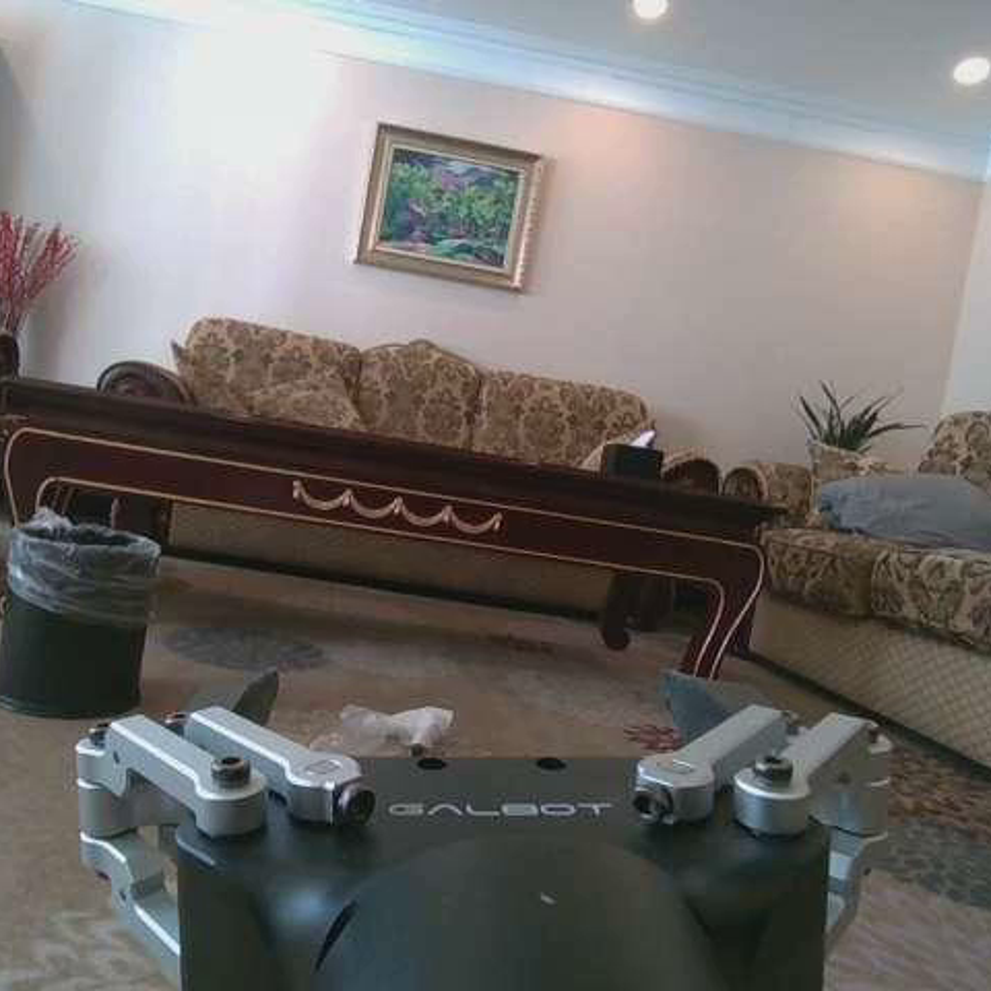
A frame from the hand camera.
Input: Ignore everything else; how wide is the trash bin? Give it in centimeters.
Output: around 20.6 cm
